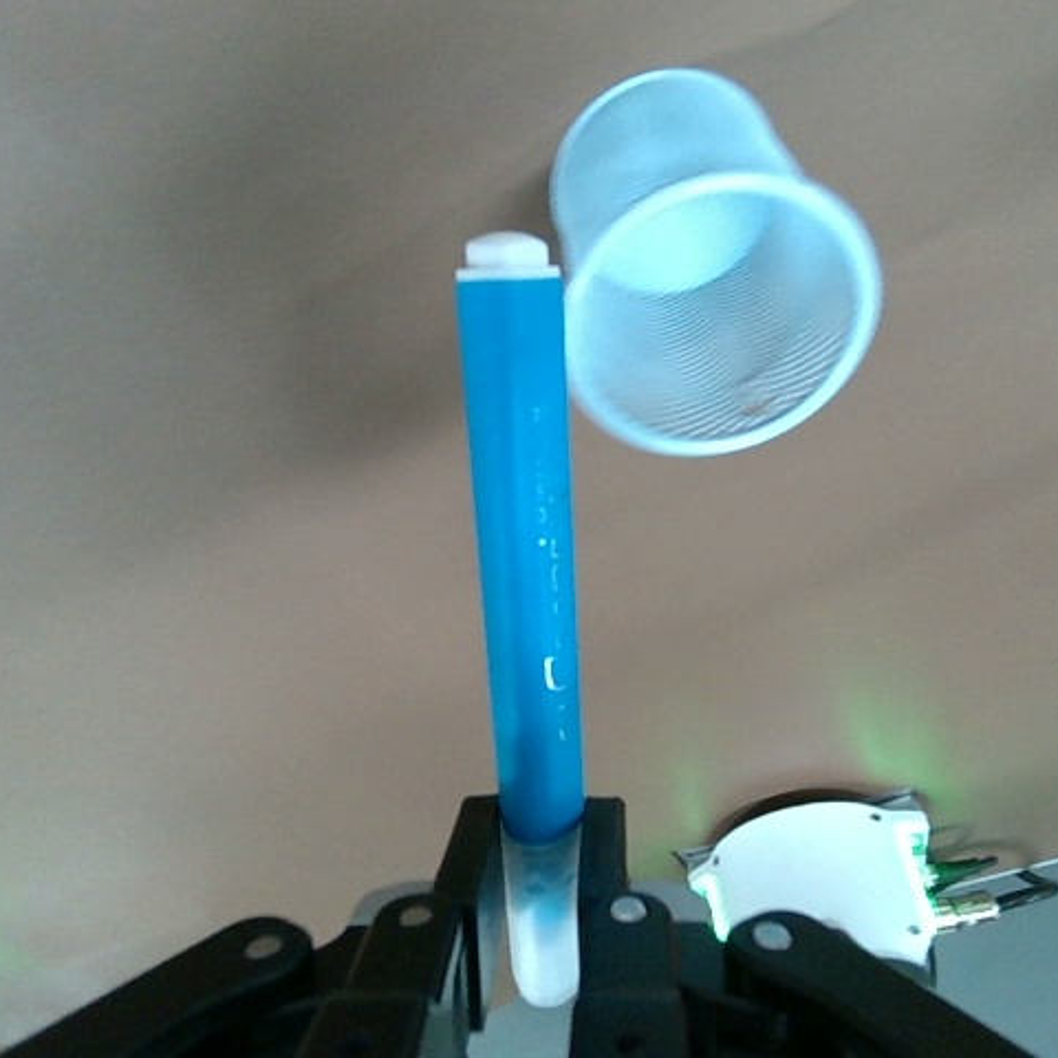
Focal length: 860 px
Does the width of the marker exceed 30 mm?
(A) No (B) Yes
(A) No
